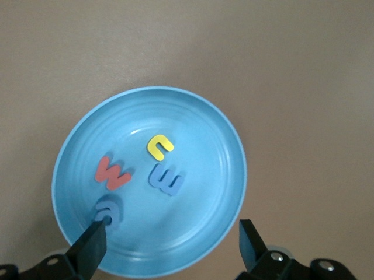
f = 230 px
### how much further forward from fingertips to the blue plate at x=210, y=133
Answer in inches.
4 inches

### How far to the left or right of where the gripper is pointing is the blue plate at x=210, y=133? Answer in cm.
Right 4 centimeters

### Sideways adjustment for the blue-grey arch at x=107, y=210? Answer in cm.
Left 7 centimeters

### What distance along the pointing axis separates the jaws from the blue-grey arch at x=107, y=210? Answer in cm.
6 centimeters

